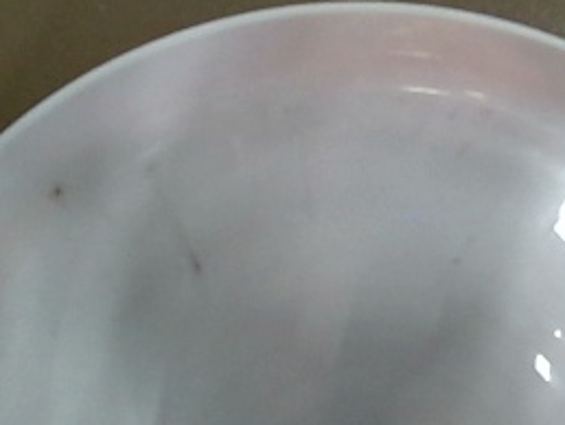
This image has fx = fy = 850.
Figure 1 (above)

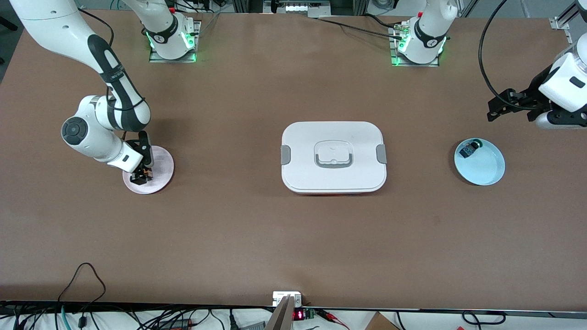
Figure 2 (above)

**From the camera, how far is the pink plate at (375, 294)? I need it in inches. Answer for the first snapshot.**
6.1 inches

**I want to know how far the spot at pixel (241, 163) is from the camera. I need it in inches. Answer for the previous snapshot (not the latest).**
6.2 inches

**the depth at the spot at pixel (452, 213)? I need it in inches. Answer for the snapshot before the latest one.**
5.9 inches

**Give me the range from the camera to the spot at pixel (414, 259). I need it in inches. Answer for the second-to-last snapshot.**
6.0 inches

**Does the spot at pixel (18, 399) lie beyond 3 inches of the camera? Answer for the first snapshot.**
yep

